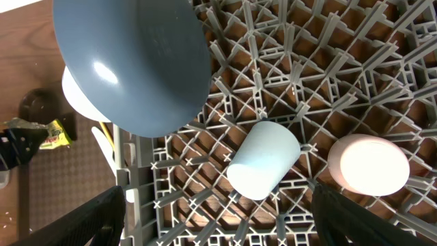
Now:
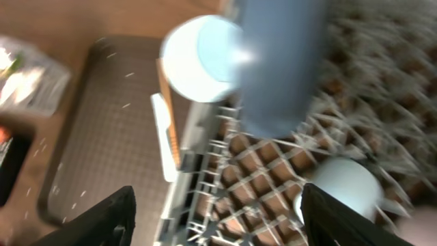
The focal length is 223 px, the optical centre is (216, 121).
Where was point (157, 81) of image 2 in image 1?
hidden
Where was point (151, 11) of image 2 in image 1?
hidden
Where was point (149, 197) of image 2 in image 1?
hidden
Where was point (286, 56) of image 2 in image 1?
[119, 62]
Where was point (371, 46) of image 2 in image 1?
[258, 11]
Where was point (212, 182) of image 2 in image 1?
[168, 187]
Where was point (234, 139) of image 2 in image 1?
[172, 140]
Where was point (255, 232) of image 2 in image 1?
[219, 217]
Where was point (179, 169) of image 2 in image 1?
hidden
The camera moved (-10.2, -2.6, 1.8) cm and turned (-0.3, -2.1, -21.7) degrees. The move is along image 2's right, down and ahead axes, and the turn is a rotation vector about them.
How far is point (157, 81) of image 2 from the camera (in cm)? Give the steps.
Match in image 1: hidden, so can't triangulate
Estimated depth ~ 44.8 cm
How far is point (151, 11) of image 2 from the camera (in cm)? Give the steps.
Match in image 1: hidden, so can't triangulate
Estimated depth ~ 49.1 cm
